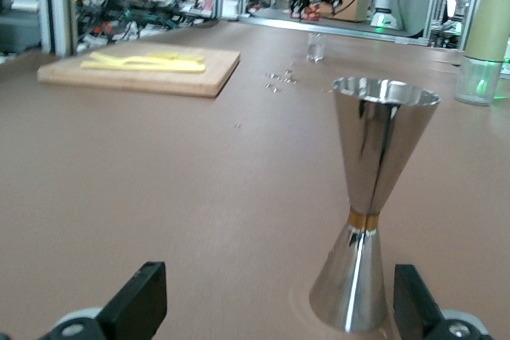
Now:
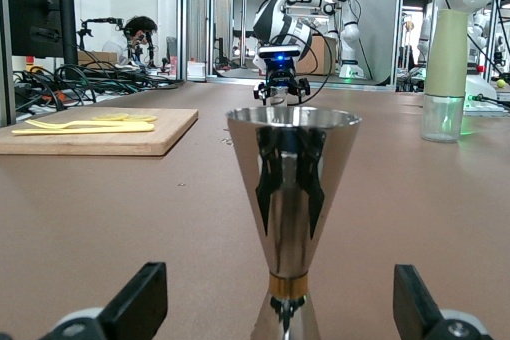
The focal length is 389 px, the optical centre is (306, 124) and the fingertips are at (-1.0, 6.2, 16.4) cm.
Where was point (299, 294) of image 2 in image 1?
[371, 228]
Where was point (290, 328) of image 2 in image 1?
[362, 253]
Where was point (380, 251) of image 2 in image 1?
[418, 200]
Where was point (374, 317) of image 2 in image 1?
[414, 254]
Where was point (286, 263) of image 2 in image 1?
[364, 203]
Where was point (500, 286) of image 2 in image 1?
out of view
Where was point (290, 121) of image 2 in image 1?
[377, 94]
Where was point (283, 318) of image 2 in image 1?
[357, 244]
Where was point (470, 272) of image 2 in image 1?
[495, 226]
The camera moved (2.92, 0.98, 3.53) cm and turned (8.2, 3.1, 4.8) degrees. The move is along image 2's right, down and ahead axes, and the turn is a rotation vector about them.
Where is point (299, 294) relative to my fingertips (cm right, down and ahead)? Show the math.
Match in image 1: (371, 228)
Lens distortion: small
Without the rotation = (371, 228) rotated by (-8.2, -3.1, -4.8) degrees = (363, 284)
Shift in x = 363 - 299 = 64 px
Pixels from centre = 363 - 306 = 57 px
Depth = (focal length * move right - pixels from centre * move ahead) / shift = (389 * 2.92 - 57 * 3.53) / 64 = (1135.88 - 201.21) / 64 = 934.67 / 64 = 14.6 cm
Right of the camera = (x - centre x) * depth / focal length = (299 - 306) * 14.6 / 389 = -0.3 cm
Down from the camera = (y - centre y) * depth / focal length = (294 - 124) * 14.6 / 389 = 6.4 cm
From the fingertips = (right, down, depth) - fingertips = (-0.3, 6.4, 14.6) - (-1.0, 6.2, 16.4) = (0.7, 0.2, -1.8) cm
Between the fingers? yes
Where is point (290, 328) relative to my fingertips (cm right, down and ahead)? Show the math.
Match in image 1: (362, 253)
Lens distortion: small
Without the rotation = (362, 253) rotated by (-8.2, -3.1, -4.8) degrees = (357, 312)
Shift in x = 357 - 290 = 67 px
Pixels from centre = 357 - 306 = 51 px
Depth = (focal length * move right - pixels from centre * move ahead) / shift = (389 * 2.92 - 51 * 3.53) / 67 = (1135.88 - 180.03) / 67 = 955.85 / 67 = 14.3 cm
Right of the camera = (x - centre x) * depth / focal length = (290 - 306) * 14.3 / 389 = -0.6 cm
Down from the camera = (y - centre y) * depth / focal length = (328 - 124) * 14.3 / 389 = 7.5 cm
From the fingertips = (right, down, depth) - fingertips = (-0.6, 7.5, 14.3) - (-1.0, 6.2, 16.4) = (0.4, 1.3, -2.1) cm
Between the fingers? maybe
